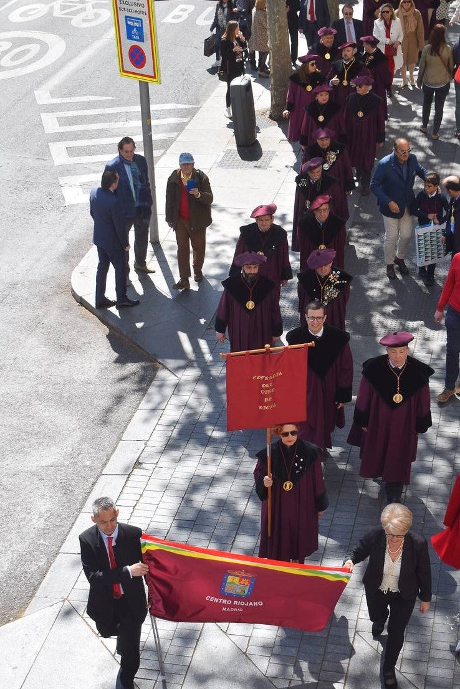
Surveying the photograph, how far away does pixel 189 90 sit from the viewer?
1915cm

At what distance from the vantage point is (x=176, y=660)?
7.35 meters

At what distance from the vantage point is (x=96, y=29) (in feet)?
73.2

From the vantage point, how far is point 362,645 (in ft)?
24.2

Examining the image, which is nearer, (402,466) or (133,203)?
(402,466)

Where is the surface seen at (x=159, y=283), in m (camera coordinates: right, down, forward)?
(-0.87, -0.76, 12.62)

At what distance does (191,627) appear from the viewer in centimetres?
764

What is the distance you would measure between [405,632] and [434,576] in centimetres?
63

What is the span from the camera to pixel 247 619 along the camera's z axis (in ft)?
22.0

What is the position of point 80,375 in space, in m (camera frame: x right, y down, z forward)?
(-1.63, 0.34, 11.09)

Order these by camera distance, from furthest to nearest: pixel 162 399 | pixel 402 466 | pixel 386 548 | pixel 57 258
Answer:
pixel 57 258
pixel 162 399
pixel 402 466
pixel 386 548

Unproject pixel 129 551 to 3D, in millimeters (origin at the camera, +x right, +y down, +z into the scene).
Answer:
(-648, 1338, 6594)

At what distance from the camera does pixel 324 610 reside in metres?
6.69

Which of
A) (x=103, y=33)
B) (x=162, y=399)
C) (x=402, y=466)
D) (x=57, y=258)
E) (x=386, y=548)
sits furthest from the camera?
(x=103, y=33)

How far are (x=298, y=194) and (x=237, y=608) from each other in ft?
20.1

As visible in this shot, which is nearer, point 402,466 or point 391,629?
point 391,629

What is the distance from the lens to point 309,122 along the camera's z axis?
13647 millimetres

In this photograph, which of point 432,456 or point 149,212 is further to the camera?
point 149,212

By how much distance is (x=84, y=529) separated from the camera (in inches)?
346

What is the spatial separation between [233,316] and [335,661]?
147 inches

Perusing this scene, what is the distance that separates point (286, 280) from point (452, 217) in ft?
6.89

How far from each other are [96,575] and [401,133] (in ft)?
38.2

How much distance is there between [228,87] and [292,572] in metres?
11.8
